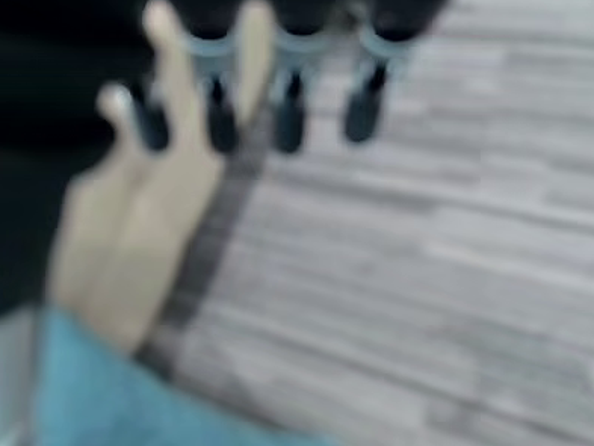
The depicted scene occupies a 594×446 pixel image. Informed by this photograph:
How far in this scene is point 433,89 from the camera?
833 millimetres

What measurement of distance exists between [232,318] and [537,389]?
0.390 m

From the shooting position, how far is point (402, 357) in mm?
611

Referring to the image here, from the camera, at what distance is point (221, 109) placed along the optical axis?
150 millimetres

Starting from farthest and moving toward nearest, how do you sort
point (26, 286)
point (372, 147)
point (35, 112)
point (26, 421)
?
point (372, 147)
point (26, 421)
point (26, 286)
point (35, 112)

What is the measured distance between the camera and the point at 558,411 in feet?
1.810

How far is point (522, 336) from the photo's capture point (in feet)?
1.968

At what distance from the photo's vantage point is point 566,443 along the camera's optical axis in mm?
535

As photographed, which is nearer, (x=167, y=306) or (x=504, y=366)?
(x=504, y=366)

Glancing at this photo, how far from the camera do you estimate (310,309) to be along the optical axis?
2.192 feet

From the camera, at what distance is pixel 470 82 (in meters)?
0.827

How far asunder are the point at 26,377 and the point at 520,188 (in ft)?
2.318

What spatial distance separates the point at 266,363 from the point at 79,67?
24.23 inches

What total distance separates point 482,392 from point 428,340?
3.22 inches

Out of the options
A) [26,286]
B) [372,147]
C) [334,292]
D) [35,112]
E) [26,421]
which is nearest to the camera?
[35,112]

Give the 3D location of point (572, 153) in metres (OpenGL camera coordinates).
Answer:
(0.394, 0.100, -0.720)

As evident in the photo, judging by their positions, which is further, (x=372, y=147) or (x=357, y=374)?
(x=372, y=147)

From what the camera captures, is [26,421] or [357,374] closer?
[26,421]

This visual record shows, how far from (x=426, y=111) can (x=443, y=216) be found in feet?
0.685

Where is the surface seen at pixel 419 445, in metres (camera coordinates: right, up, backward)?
(0.140, -0.256, -0.559)

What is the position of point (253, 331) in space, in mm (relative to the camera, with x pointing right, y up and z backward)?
(-62, -154, -667)

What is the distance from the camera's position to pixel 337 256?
0.701 metres

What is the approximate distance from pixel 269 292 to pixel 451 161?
0.343 metres
